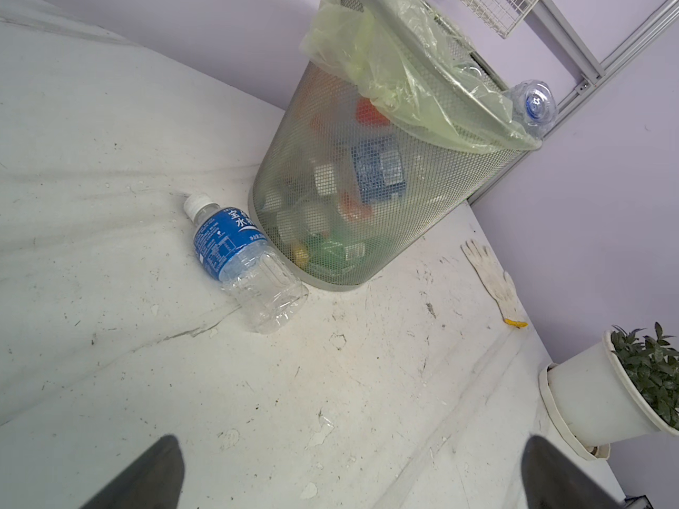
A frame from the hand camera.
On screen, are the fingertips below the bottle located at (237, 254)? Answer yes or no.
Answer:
yes
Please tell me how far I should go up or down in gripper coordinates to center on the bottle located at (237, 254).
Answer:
down by 7.0 centimeters
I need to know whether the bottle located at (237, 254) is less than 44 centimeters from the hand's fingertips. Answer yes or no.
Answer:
yes
